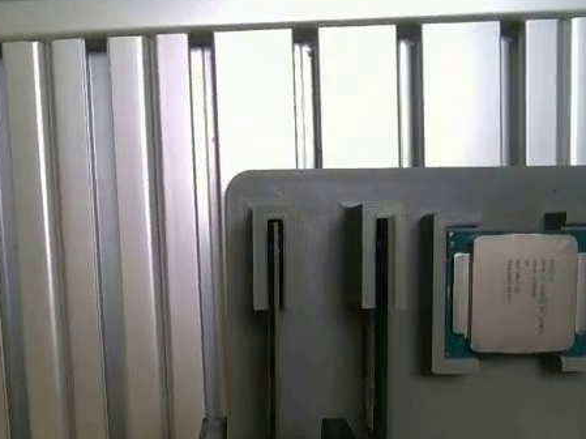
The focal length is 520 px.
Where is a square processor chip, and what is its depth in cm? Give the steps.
Pixel: (521, 286)
Edges: (520, 233), (521, 354)
Apparent size = sqrt((521 - 520)**2 + (354 - 233)**2) = 121 px
Physical size ~ 4.3 cm
Distance from the camera = focal length * physical size / apparent size = 520 * 4.3 / 121 = 18.5 cm
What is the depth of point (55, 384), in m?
0.204
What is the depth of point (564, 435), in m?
0.197
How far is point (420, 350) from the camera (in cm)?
19.5
